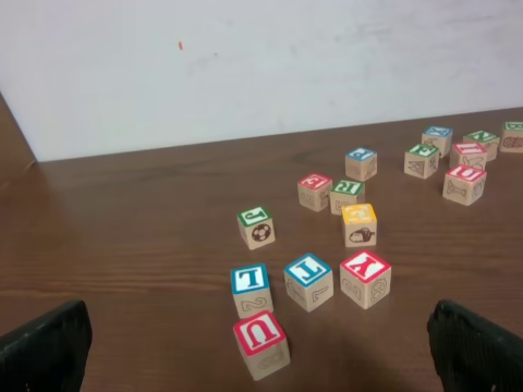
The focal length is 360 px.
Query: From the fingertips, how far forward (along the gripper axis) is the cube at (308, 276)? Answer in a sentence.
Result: Projected onto the approach axis, the distance from the fingertips to the cube at (308, 276) comes to 15.8 cm.
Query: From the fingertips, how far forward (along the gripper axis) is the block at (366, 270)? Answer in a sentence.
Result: Projected onto the approach axis, the distance from the fingertips to the block at (366, 270) comes to 15.5 cm.
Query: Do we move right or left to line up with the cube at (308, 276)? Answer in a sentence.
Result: Relative to my fingers, the cube at (308, 276) is on my right.
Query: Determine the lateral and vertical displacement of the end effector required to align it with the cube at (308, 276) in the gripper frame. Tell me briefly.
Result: Go 4.3 cm to the right and 11.2 cm down.
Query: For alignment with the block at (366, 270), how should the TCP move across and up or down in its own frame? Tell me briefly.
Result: Move 8.8 cm to the right and 10.4 cm down.
